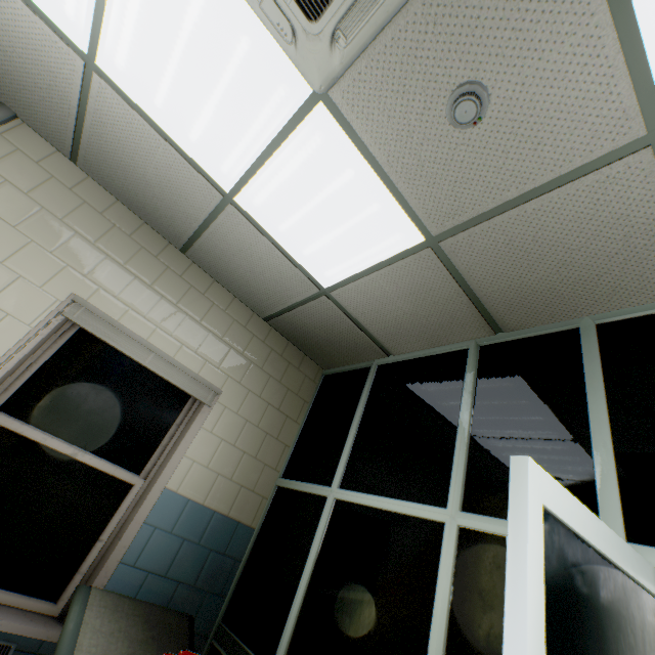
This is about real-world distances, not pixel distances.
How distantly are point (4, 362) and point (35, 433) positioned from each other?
505 mm

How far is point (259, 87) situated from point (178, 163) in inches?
34.3

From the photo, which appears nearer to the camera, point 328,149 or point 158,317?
point 328,149

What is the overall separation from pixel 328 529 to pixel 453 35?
288 cm

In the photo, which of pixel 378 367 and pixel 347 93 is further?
pixel 378 367

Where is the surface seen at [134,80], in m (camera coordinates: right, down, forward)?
(-1.10, -1.41, 1.87)

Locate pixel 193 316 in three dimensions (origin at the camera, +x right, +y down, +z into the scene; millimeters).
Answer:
(-1209, -97, 2965)

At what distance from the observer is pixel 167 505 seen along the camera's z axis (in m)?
2.50

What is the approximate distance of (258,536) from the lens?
9.35 feet

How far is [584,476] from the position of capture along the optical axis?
61.2 inches

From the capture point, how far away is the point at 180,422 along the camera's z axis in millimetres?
2840

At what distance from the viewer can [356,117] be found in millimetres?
1608

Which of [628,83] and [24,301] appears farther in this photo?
[24,301]

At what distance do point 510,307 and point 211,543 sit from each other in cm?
289

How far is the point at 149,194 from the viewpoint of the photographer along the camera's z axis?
2.56 metres

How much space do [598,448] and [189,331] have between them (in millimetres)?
2907

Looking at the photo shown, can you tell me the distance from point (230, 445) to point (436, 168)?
266 centimetres

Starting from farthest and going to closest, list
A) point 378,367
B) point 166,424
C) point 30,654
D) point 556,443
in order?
1. point 378,367
2. point 166,424
3. point 30,654
4. point 556,443

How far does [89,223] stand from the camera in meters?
2.58

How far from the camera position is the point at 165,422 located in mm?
2777

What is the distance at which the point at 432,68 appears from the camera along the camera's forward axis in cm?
136

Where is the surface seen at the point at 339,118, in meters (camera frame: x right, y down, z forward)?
(0.06, -1.06, 1.65)

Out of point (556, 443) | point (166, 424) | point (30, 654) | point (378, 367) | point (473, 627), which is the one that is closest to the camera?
point (473, 627)
